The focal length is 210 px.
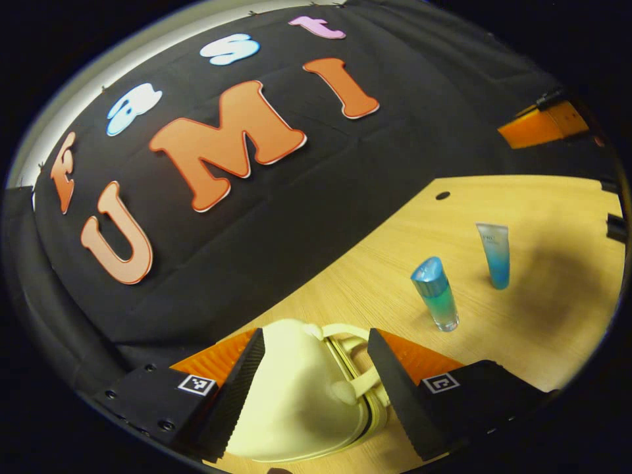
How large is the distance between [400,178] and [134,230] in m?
0.951

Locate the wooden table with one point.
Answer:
[552, 197]

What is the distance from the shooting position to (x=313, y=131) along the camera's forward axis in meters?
0.590

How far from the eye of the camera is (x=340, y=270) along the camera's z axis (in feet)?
2.253

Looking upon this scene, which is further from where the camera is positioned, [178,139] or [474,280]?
[178,139]

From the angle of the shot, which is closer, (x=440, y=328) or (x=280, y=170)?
(x=440, y=328)

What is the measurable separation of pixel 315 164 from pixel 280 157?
0.357ft

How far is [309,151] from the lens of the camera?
1.978 ft

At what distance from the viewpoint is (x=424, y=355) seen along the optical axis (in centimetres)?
9.1

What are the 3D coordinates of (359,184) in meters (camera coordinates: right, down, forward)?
(0.146, -0.201, 0.672)

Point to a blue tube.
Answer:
(495, 253)

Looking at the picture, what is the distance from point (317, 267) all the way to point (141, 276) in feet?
2.068

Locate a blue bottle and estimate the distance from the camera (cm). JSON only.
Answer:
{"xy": [436, 293], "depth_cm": 23.6}

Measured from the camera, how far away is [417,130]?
68.7cm

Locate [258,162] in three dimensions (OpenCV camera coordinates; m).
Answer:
(-0.170, -0.249, 0.572)

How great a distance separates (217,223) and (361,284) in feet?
1.535

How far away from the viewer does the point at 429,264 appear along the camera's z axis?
0.247 metres

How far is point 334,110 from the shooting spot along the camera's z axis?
59.1cm

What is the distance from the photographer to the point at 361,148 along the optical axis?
64.9 centimetres

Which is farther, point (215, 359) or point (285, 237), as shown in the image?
point (285, 237)

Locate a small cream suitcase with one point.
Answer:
[295,408]
